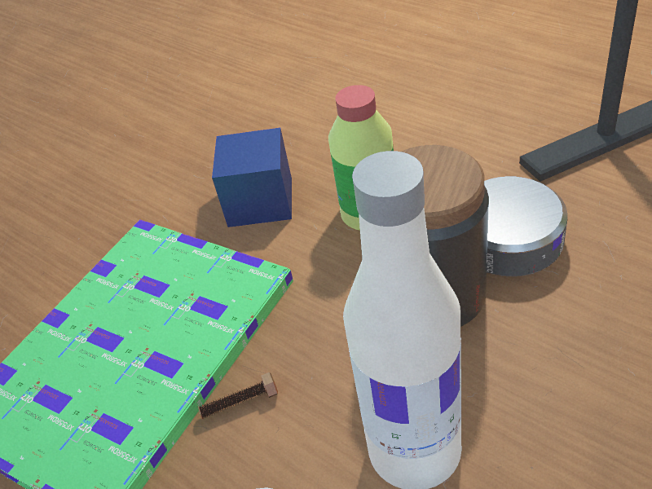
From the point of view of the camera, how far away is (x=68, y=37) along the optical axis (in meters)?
0.940

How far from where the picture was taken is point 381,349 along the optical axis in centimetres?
35.4

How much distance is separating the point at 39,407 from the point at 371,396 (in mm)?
262

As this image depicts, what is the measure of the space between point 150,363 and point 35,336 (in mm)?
104

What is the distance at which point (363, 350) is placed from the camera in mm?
360

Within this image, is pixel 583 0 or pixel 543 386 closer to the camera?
pixel 543 386

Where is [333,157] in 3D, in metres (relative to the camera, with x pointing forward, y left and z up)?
(0.578, -0.006, 0.069)

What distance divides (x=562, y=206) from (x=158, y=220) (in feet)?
1.149

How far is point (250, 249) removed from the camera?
2.033 feet

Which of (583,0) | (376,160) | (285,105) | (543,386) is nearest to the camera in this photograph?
(376,160)

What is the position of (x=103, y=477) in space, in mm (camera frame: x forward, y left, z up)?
(469, 143, -151)

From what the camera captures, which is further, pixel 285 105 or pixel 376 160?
pixel 285 105

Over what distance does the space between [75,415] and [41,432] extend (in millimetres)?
24

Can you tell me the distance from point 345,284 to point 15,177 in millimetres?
383

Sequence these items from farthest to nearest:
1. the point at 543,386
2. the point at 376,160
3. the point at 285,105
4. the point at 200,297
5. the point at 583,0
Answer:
the point at 583,0, the point at 285,105, the point at 200,297, the point at 543,386, the point at 376,160

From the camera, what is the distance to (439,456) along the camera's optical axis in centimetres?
42.8

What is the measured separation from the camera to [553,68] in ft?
2.448

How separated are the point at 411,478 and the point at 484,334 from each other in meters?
0.131

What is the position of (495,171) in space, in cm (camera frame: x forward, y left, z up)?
(64.7, -15.1, 6.5)

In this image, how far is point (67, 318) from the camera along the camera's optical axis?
0.573m

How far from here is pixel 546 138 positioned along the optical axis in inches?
26.34

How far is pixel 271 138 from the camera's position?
2.068 ft
